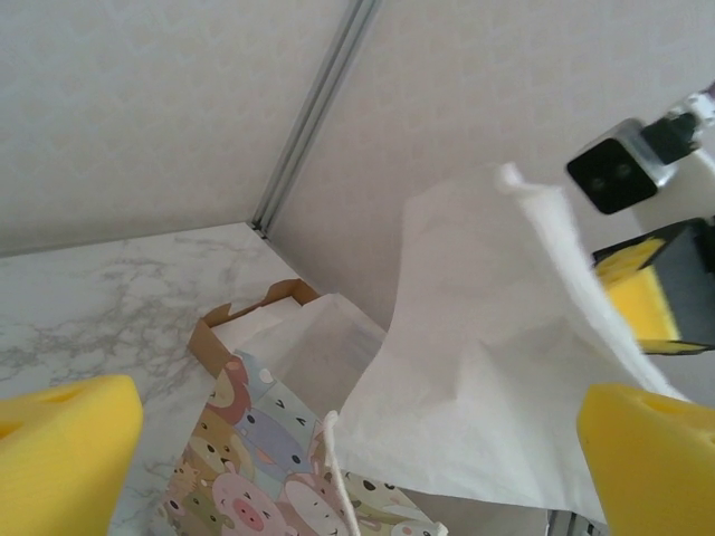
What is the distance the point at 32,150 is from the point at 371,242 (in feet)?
1.707

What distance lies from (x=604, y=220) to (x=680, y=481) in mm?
618

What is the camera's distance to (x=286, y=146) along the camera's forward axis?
2.755 feet

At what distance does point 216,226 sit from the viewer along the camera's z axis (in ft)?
2.683

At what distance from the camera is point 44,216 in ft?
1.878

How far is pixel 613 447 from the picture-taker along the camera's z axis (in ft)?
0.272

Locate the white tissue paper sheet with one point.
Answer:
(492, 357)

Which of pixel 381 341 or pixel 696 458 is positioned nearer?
pixel 696 458

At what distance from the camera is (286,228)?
0.924 meters

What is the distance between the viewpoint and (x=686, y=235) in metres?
0.206

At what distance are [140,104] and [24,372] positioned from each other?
346 mm

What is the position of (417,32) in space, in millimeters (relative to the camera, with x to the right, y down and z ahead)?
(98, -371, 692)

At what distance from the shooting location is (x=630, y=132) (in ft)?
0.756

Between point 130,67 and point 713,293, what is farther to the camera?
point 130,67

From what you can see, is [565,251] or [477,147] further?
[477,147]

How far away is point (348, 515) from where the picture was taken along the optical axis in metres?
0.245

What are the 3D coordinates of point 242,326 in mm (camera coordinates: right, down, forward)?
(-159, 85, 617)

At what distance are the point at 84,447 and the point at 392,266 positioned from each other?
73.2 centimetres
